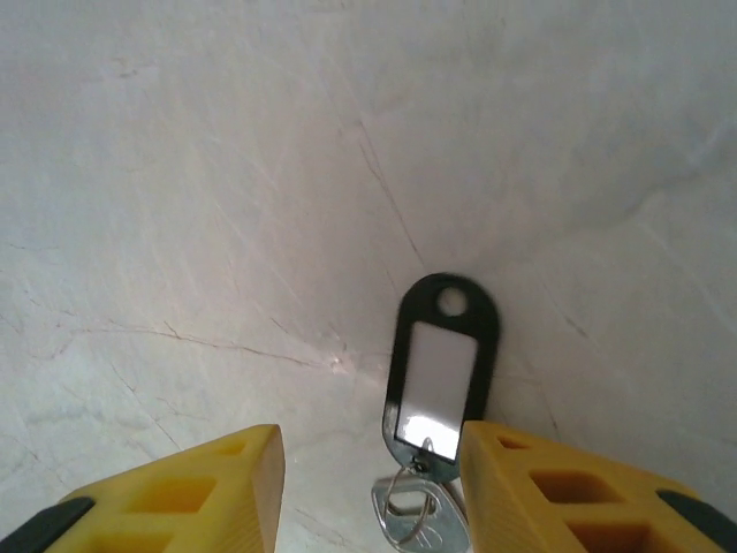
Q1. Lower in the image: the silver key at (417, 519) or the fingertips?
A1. the silver key at (417, 519)

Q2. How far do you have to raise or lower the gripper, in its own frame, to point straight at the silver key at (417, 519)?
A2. 3.0 cm down

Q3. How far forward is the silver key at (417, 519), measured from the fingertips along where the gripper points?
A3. 0.6 cm

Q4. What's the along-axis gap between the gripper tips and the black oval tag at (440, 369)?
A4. 1.3 cm

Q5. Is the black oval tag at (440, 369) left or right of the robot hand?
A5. right

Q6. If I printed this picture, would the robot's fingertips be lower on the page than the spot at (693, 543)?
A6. no

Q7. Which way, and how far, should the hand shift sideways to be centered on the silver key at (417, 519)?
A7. 1.2 cm right

